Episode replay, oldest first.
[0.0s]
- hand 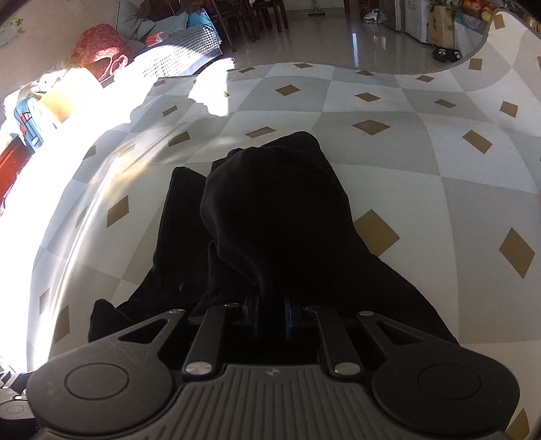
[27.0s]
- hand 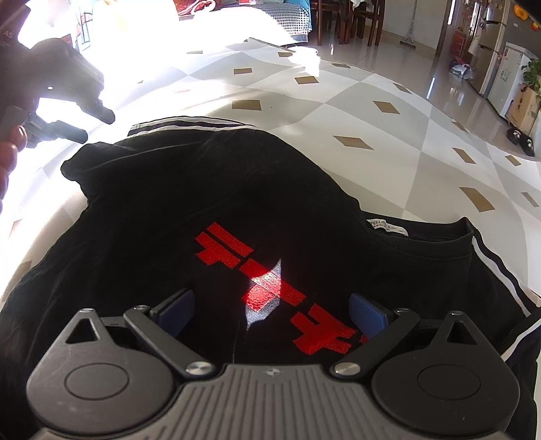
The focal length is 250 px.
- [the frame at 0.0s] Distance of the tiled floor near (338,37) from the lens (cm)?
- Maybe 186.5 cm.
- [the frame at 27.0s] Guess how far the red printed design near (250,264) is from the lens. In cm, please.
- 16.3 cm or so.
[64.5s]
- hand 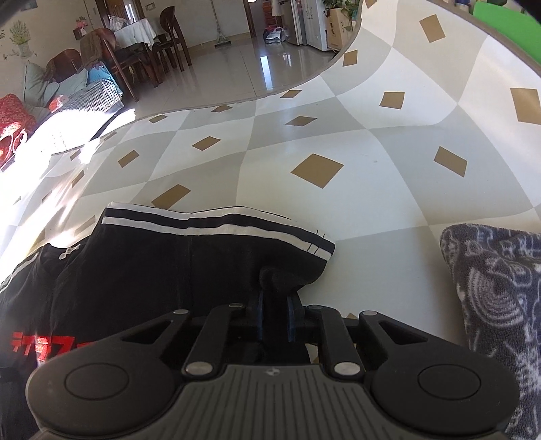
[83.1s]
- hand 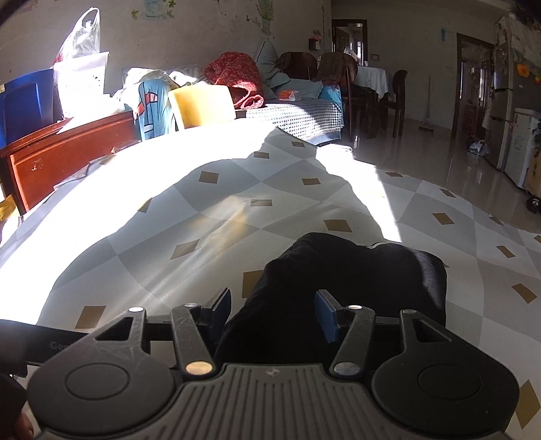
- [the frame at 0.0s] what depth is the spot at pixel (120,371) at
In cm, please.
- 4.9 cm, roughly.
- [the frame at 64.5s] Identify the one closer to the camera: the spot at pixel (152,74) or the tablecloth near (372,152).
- It looks like the tablecloth near (372,152) is nearer.
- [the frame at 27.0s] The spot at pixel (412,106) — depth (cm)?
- It's about 42.5 cm away.
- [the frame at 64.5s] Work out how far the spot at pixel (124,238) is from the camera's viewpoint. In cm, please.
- The camera is 22.6 cm from the spot at pixel (124,238).
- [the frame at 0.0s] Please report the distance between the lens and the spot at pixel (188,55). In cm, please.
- 132.9 cm.
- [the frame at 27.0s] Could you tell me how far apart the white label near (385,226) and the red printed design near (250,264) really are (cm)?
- 10.7 cm or so.
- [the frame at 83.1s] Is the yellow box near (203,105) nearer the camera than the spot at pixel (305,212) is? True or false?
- false
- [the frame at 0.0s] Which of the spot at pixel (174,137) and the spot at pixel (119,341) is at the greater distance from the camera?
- The more distant is the spot at pixel (174,137).
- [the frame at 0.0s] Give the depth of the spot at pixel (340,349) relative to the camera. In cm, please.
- Maybe 6.4 cm.
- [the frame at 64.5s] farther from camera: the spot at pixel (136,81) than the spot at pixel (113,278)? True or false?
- true
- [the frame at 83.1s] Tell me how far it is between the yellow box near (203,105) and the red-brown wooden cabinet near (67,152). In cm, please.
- About 46.2 cm, straight-line.
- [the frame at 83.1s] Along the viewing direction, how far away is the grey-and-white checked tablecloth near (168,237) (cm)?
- The grey-and-white checked tablecloth near (168,237) sits about 42.4 cm away.
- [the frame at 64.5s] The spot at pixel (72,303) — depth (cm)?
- I'd say 19.3 cm.
